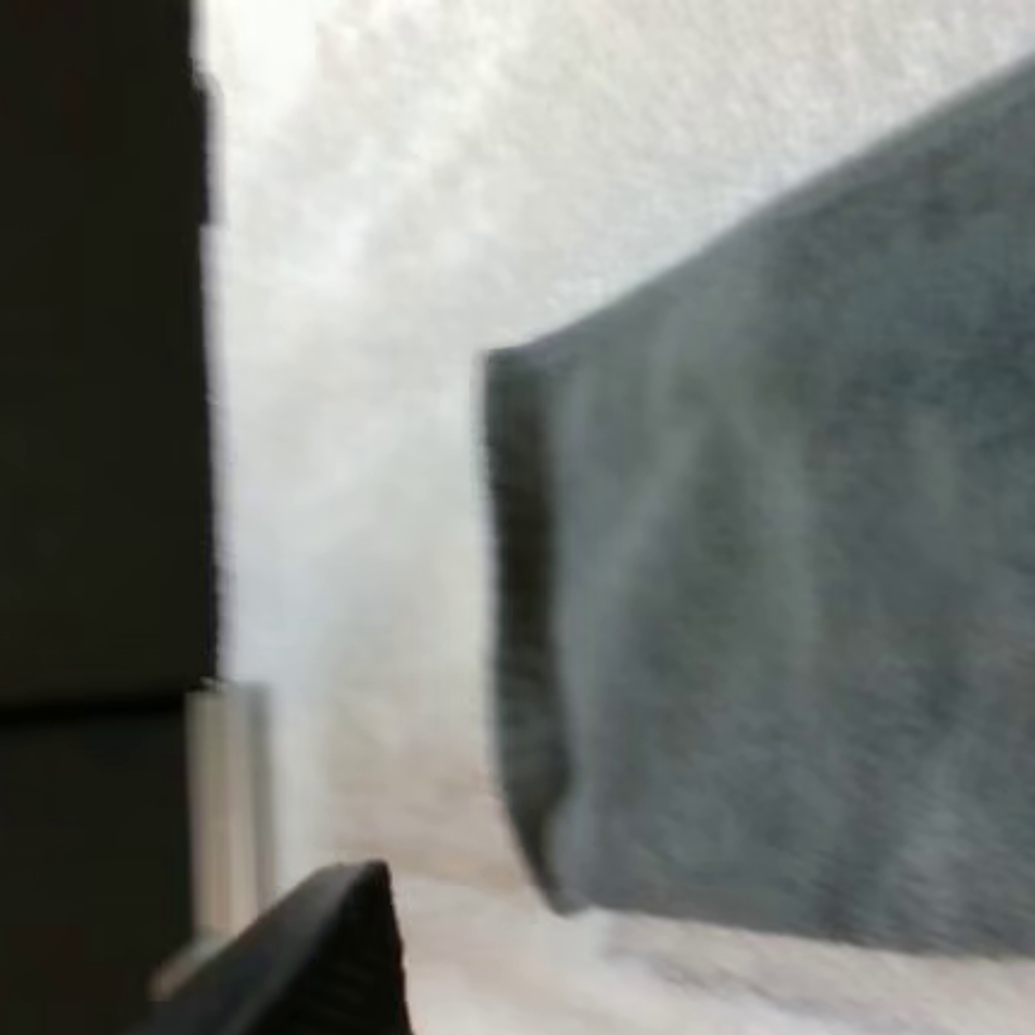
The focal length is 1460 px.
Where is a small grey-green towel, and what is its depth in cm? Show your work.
Location: (985, 540)
Edges: (978, 99), (978, 951)
Span in the image = 951 − 99 = 852 px
Actual span ≈ 14.6 cm
Distance = focal length × actual span ÷ span in the image = 1460 × 14.6 ÷ 852 = 25.0 cm
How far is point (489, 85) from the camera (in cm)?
41.5
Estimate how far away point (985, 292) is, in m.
0.246
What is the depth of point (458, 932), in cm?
44.8
